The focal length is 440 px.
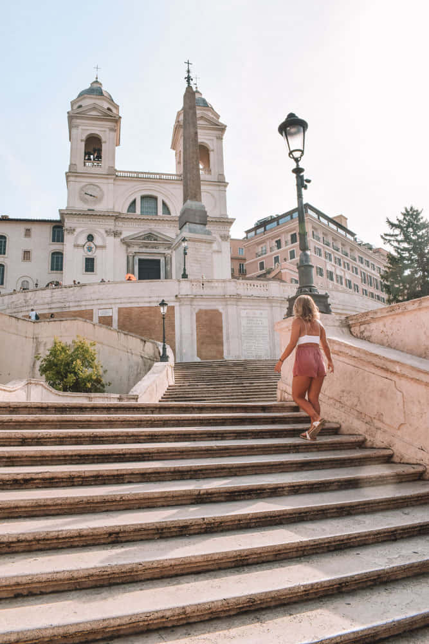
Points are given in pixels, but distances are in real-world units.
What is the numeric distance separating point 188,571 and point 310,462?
72.8 inches

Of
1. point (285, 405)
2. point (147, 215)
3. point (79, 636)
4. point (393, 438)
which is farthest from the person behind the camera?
point (147, 215)

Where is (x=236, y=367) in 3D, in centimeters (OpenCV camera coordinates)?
(80, 166, 1616)

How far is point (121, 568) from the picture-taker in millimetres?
2416

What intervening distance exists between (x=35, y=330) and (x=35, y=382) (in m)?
6.00

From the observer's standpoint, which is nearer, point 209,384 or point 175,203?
point 209,384

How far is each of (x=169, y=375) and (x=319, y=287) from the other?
1187 centimetres

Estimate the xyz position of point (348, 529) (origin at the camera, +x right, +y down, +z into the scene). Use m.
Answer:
(0.93, 1.44, 3.07)

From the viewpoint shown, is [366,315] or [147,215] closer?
[366,315]

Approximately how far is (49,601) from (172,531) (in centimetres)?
85

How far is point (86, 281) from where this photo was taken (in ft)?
122

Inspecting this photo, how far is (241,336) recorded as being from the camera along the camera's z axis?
21750mm

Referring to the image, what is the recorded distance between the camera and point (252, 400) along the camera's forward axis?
419 inches

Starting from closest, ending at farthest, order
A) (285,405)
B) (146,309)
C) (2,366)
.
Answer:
(285,405) < (2,366) < (146,309)

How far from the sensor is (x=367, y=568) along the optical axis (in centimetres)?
265

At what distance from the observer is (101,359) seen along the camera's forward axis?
16.7 metres

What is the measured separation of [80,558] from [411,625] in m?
1.82

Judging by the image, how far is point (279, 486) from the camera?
3527 millimetres

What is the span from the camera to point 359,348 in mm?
5160

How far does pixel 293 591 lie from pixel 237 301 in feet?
65.1

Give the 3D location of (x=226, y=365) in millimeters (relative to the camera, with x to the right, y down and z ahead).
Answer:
(438, 1644, 16672)

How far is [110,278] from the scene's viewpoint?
37.6m

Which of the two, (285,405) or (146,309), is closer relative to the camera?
(285,405)
